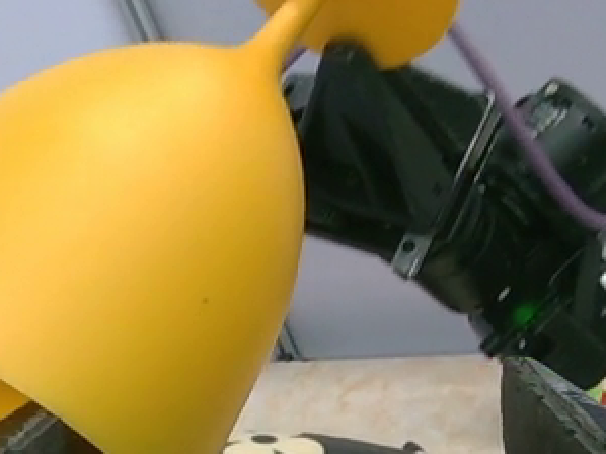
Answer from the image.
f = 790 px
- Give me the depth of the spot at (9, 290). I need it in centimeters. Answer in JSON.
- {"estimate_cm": 12}
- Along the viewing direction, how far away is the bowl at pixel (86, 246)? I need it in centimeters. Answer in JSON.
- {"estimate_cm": 13}
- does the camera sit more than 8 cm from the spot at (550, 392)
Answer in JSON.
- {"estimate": true}
